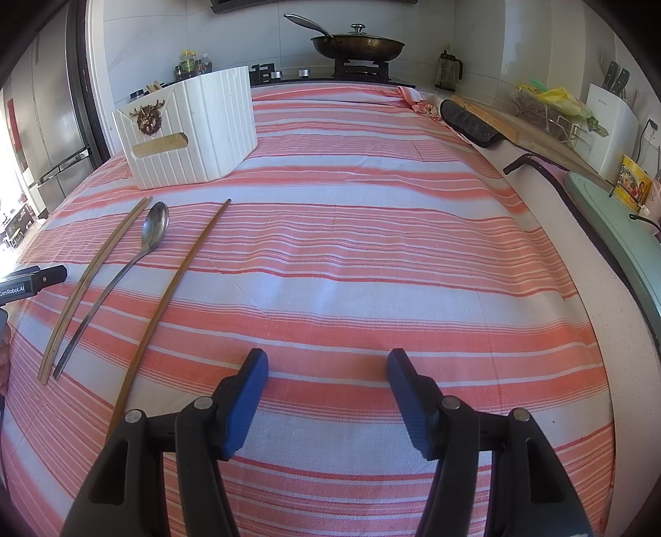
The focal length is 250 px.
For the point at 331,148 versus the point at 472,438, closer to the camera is the point at 472,438.
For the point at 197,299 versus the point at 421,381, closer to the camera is the point at 421,381.
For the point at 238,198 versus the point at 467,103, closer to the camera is the point at 238,198.
